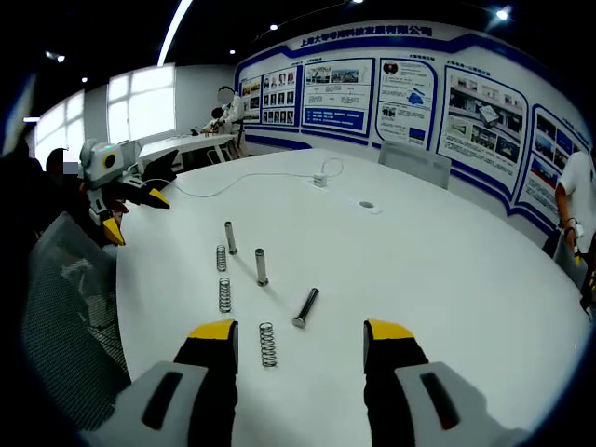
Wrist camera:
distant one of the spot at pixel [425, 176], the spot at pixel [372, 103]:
spot at pixel [372, 103]
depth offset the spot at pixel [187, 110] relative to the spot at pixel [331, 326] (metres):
2.93
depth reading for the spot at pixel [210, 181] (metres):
0.62
